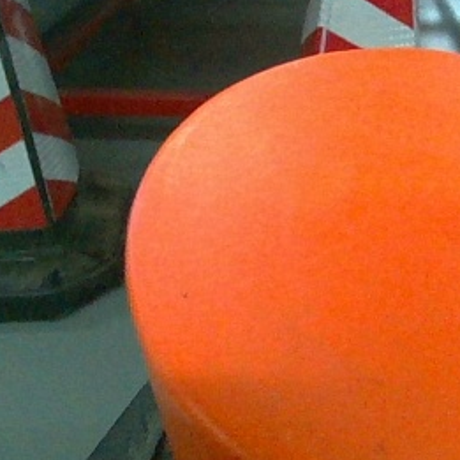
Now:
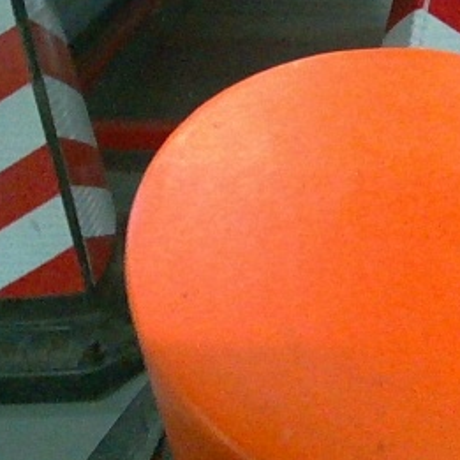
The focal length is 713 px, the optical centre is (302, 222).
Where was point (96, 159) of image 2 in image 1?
[59, 114]
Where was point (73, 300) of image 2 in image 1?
[36, 234]
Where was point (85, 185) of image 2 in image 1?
[47, 135]
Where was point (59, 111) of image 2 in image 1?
[21, 67]
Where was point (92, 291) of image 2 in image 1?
[53, 227]
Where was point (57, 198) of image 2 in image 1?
[20, 143]
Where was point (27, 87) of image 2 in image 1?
out of view
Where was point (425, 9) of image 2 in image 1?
out of view
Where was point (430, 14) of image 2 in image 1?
out of view
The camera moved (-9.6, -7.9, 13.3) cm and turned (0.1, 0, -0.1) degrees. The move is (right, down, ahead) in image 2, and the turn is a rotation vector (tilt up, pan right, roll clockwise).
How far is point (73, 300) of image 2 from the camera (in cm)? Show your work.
Same point in image 1: (36, 234)
Lens distortion: small
Corrected for the turn = (36, 234) rotated by (-0.1, 0, 0.1) degrees = (36, 235)
Shift in y = 235 − 300 = -65 px
Pixels from centre = 235 − 222 = 13 px
Depth = (focal length × move down − pixels from centre × move ahead) ÷ shift = (713 × (-7.9) − 13 × 13.3) ÷ (-65) = (-5632.7 − 172.9) ÷ (-65) = -5805.6 ÷ (-65) = 89.3 cm
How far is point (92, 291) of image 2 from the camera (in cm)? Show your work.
Same point in image 1: (53, 227)
Lens distortion: small
Corrected for the turn = (53, 227) rotated by (-0.1, 0, 0.1) degrees = (53, 228)
Shift in y = 228 − 291 = -63 px
Pixels from centre = 228 − 222 = 6 px
Depth = (focal length × move down − pixels from centre × move ahead) ÷ shift = (713 × (-7.9) − 6 × 13.3) ÷ (-63) = (-5632.7 − 79.8) ÷ (-63) = -5712.5 ÷ (-63) = 90.7 cm
